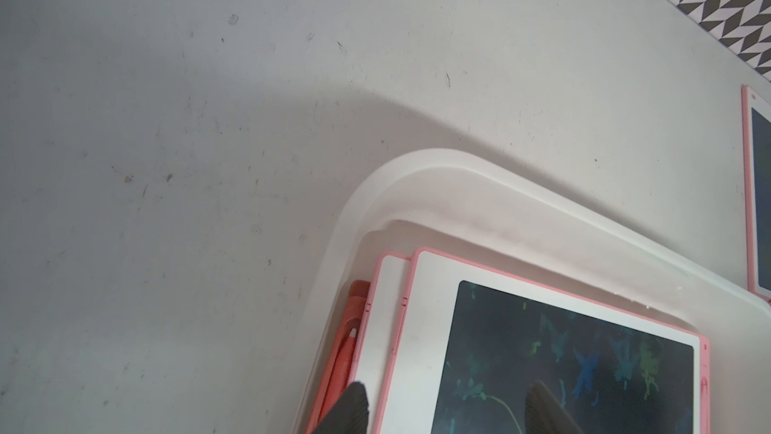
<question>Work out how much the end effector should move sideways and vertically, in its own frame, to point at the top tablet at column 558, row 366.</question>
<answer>You'd move 86mm to the right and 71mm down.</answer>
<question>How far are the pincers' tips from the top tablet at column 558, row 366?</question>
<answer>130mm in a straight line.</answer>
